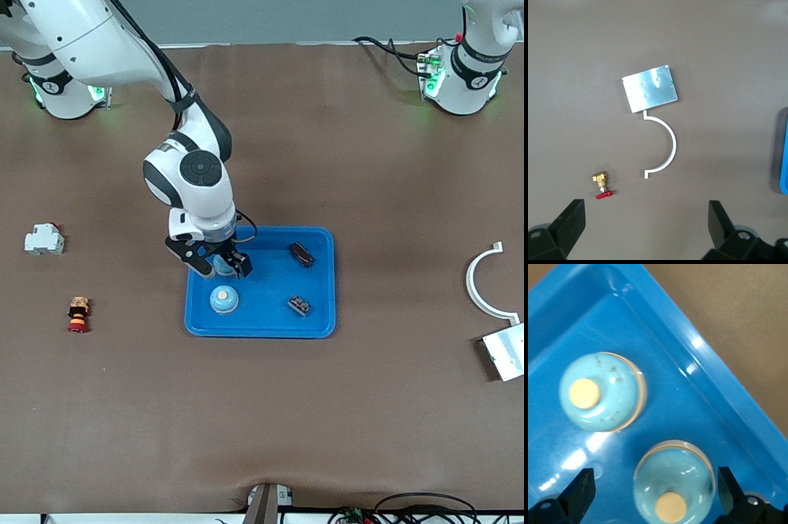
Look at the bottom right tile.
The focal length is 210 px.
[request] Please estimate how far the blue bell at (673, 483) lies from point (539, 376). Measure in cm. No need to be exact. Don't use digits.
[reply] fifteen centimetres
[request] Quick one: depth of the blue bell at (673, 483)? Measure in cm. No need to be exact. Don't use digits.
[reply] fourteen centimetres
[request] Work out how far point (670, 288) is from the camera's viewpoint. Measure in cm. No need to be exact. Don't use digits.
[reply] seventeen centimetres
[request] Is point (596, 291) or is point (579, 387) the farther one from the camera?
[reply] point (596, 291)
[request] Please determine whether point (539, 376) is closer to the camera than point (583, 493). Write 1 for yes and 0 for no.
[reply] 0
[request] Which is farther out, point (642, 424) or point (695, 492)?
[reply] point (642, 424)
